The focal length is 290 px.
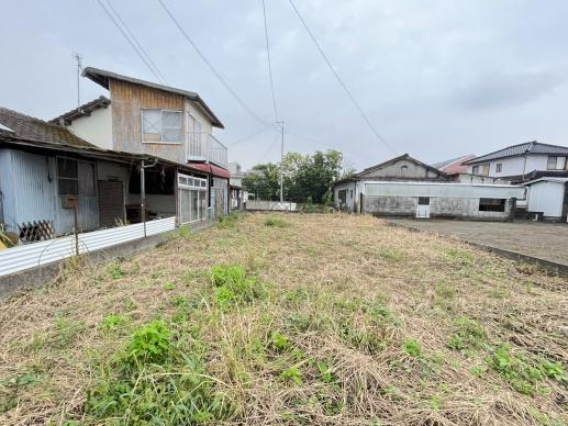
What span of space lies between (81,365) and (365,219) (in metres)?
14.4

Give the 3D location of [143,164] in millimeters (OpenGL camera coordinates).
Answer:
(-3277, 1128, -6775)

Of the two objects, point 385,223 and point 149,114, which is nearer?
point 149,114

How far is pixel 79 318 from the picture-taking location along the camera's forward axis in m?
2.84

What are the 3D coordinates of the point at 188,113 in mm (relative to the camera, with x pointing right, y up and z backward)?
(-3746, 3878, -11458)

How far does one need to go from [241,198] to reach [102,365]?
23.7m

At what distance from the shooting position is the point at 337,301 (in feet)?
10.5

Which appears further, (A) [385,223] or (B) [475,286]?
(A) [385,223]

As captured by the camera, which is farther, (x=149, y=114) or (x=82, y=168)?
(x=149, y=114)

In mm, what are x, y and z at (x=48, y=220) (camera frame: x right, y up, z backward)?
(-5333, -173, -6561)

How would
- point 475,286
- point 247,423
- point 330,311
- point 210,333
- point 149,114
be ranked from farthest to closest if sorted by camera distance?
point 149,114 → point 475,286 → point 330,311 → point 210,333 → point 247,423

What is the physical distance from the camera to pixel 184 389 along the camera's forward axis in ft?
5.57

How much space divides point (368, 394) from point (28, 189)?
24.3 ft

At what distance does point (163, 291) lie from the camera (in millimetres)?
3581

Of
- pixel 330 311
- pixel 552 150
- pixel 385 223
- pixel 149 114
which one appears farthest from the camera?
pixel 552 150

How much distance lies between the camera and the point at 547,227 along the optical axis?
45.6 feet

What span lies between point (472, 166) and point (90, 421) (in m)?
36.7

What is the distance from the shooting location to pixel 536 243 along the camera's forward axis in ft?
28.2

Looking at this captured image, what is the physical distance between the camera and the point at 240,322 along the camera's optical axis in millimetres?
2429

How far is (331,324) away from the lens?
2.64 meters

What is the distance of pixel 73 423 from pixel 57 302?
7.57ft

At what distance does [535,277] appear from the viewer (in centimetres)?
489

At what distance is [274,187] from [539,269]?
87.9 feet
